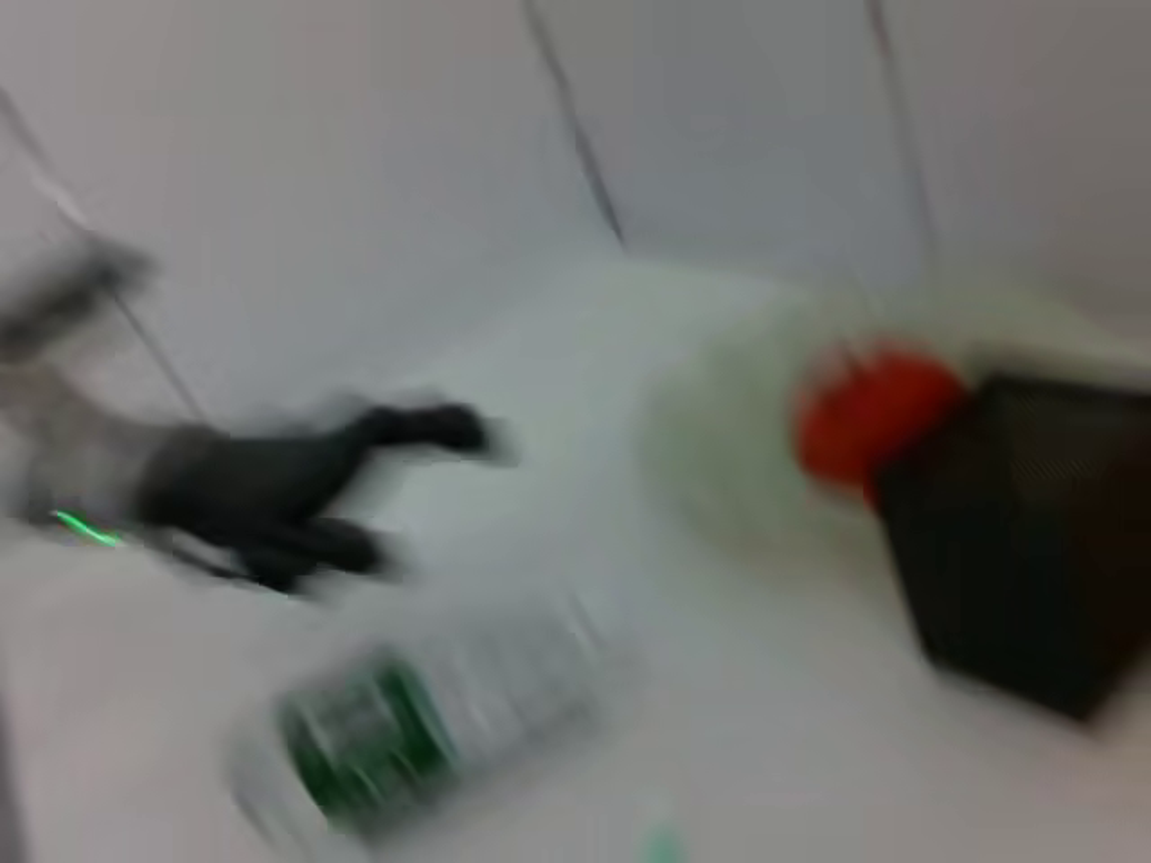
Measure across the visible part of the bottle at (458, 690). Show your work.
Actual span ≈ 18.5 cm
Opposite edges: (256, 825), (587, 606)
Span in pixels = √((587 - 256)² + (825 - 606)²) = 397 px
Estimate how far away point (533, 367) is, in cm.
87.2
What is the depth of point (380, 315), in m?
0.953
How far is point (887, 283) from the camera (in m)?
0.732
